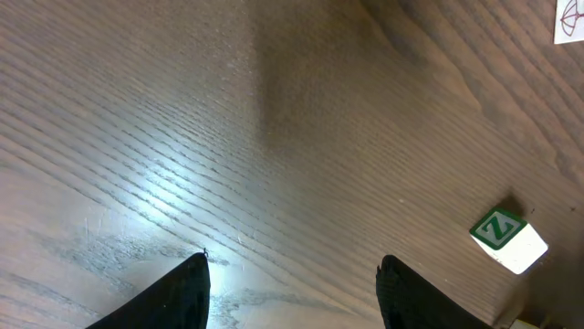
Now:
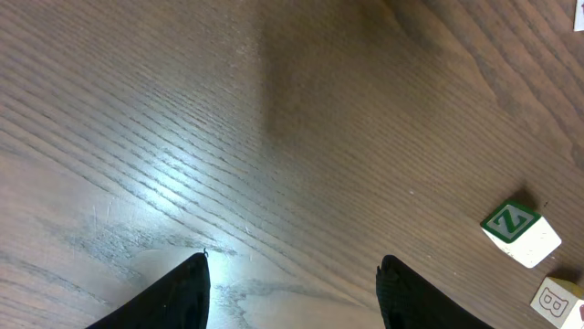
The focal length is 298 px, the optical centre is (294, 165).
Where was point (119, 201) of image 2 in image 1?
[111, 213]
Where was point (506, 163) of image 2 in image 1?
[493, 171]
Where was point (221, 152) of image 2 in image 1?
[212, 163]
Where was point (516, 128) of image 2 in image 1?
[501, 137]
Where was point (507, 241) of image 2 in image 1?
[495, 248]
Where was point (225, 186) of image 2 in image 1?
[217, 197]
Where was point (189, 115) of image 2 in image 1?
[181, 127]
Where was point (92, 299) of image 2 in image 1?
[83, 311]
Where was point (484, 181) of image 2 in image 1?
[472, 189]
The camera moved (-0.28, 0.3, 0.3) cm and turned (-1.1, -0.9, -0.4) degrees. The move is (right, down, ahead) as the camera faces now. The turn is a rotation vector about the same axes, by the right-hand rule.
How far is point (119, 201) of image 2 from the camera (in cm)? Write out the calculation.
Match in image 1: (111, 213)
Lens distortion: small
Corrected for the turn = (111, 213) rotated by (1.1, 0.9, 0.4) degrees = (118, 205)
Parallax in y = 205 - 201 = 4 px, too small to triangulate
Estimated depth ≈ 18.8 cm
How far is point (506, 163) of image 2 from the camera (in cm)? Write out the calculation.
Match in image 1: (493, 171)
Lens distortion: small
Corrected for the turn = (493, 171) rotated by (1.1, 0.9, 0.4) degrees = (500, 167)
Parallax in x = 500 - 506 = -6 px, too small to triangulate
Estimated depth ≈ 21.8 cm
